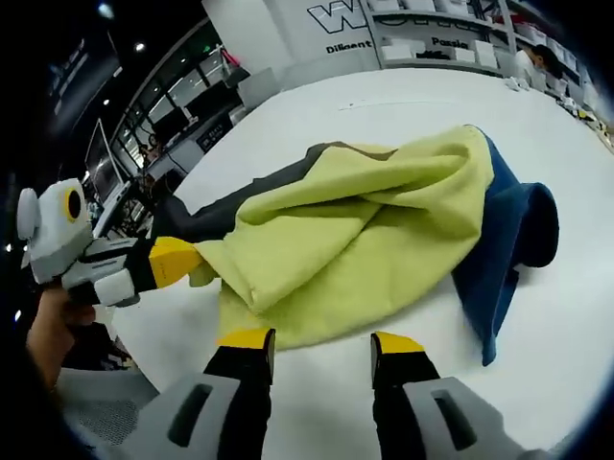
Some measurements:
Question: Tell me how much more distant the point at (302, 173) is than the yellow-green garment at (355, 230). Use centimetres. Answer in JSON.
Answer: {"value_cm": 9.6}

Question: What's the z-distance of the point at (323, 66) from the camera in centimetres? Answer in JSON.
Answer: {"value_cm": 78.6}

Question: Less than 16 cm from the camera: is that where the point at (426, 236) is? Answer in JSON.
Answer: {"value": true}

Question: Looking at this photo, is the point at (284, 295) farther from the camera than the point at (309, 94)? Answer in JSON.
Answer: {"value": false}

Question: How far off is the point at (348, 290) from the yellow-green garment at (355, 230) in centimetres? Answer in JSON.
Answer: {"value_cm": 4.6}

Question: I want to know how far the point at (244, 275) is from the camera. Use centimetres. Answer in JSON.
Answer: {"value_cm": 13.1}

